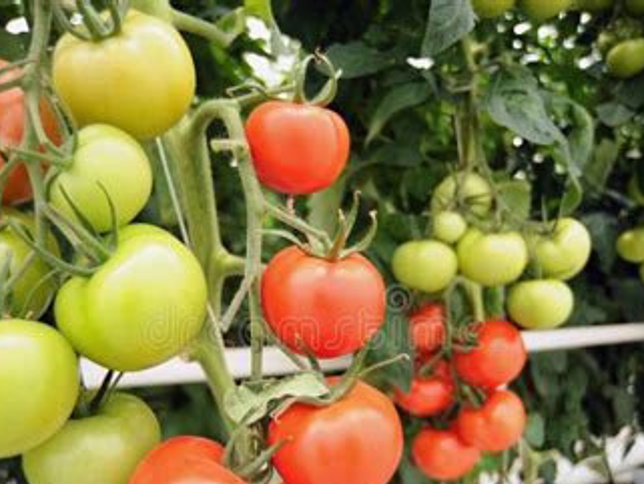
Q: For this image, determine the depth of the unripe green tomato at pixel column 93, row 454.
A: 297 mm.
Q: For this image, determine the depth of the cluster of red tomatoes at pixel column 474, row 398.
A: 753 mm.
Q: For this image, determine the depth of the surface at column 293, row 117.
A: 347 mm.
Q: For this image, determine the depth of the surface at column 340, row 468.
A: 299 mm.
Q: For this image, determine the depth of the surface at column 201, row 406.
A: 643 mm.
Q: For this image, determine the depth of the surface at column 528, row 157.
A: 999 mm.
Q: The surface at column 528, row 157 to the cluster of red tomatoes at pixel column 474, row 398, how far?
A: 433 mm.
Q: how far between the unripe green tomato at pixel column 93, row 454 and the surface at column 293, row 117
A: 193 mm.
